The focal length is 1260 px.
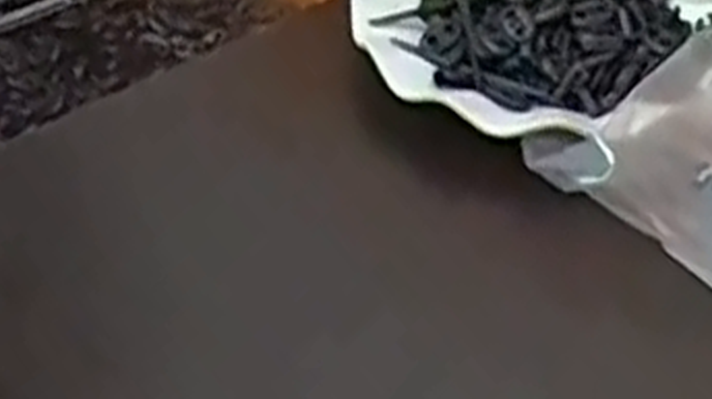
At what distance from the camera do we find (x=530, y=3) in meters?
0.585

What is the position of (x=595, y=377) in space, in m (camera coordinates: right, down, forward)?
(0.093, 0.070, 0.500)

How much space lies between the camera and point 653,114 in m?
0.498

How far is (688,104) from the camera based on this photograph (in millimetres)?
510

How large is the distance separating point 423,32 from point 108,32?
299mm

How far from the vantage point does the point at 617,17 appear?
1.887 ft

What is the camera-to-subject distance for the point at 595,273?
495 millimetres

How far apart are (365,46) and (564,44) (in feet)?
0.289

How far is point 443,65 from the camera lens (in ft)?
1.837

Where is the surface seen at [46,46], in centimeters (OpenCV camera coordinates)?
(-19.7, -9.8, 79.1)

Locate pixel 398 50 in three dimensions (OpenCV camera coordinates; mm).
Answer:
(19, -67, 562)

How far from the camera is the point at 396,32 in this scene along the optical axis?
1.877 ft

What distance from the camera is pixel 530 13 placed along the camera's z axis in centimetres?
57.9

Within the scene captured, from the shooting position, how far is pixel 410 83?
1.782 feet
